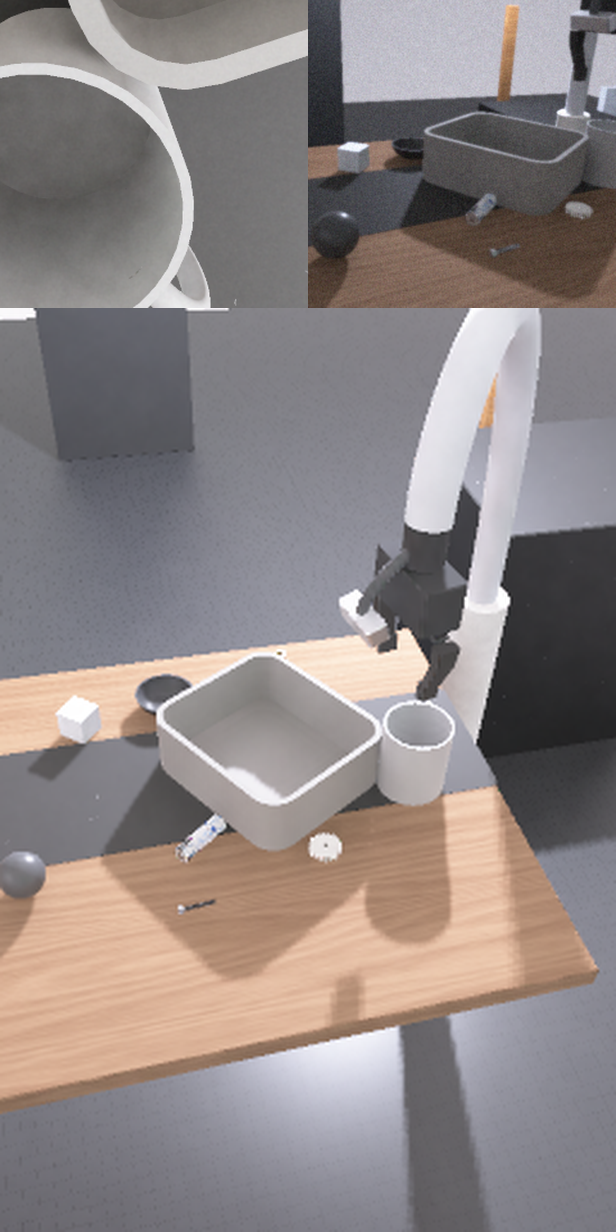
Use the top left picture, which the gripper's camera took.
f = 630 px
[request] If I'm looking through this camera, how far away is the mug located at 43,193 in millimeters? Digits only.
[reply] 278
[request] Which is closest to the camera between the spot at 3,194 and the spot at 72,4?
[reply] spot at 72,4
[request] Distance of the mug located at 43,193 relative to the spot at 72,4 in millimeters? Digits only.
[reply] 124
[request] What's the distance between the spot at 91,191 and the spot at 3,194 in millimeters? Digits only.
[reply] 39
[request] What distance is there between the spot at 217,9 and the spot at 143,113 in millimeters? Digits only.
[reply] 93
